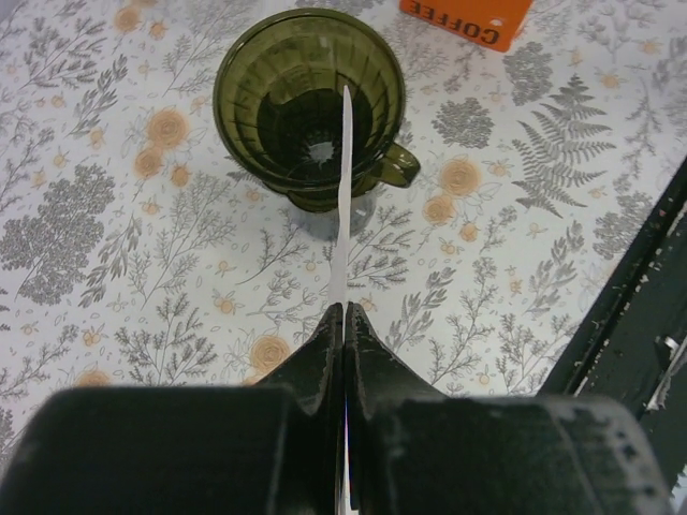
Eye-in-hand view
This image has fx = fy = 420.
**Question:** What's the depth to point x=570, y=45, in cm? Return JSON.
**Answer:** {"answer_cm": 44.8}

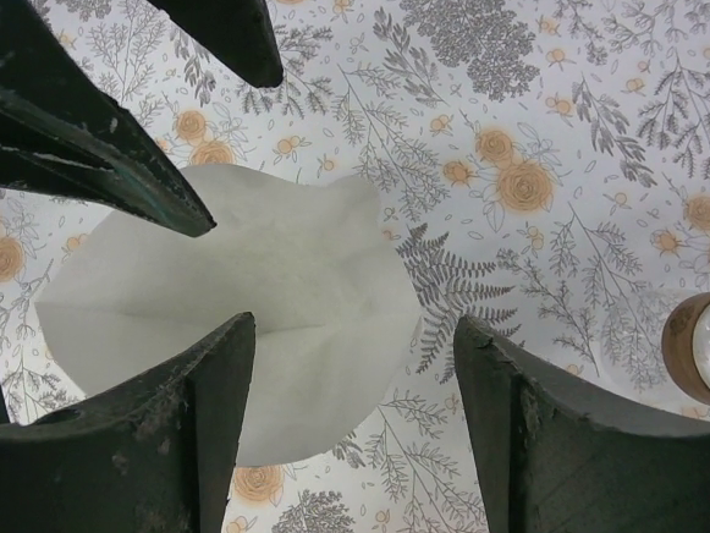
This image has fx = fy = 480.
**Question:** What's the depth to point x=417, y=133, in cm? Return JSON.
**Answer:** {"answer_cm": 40.5}

